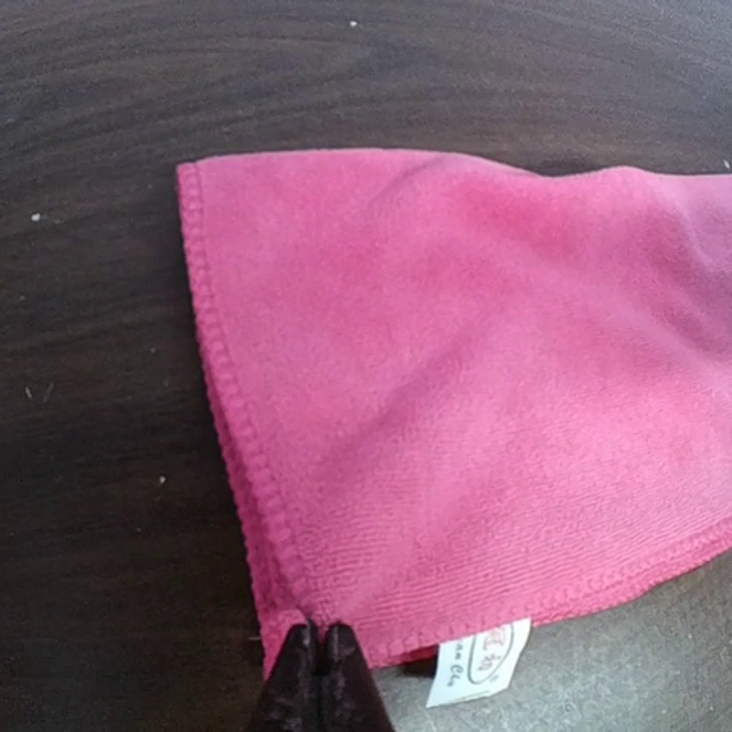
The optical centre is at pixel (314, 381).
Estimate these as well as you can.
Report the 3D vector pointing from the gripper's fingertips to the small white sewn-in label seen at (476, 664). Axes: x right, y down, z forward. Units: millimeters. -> (39, 17, 16)
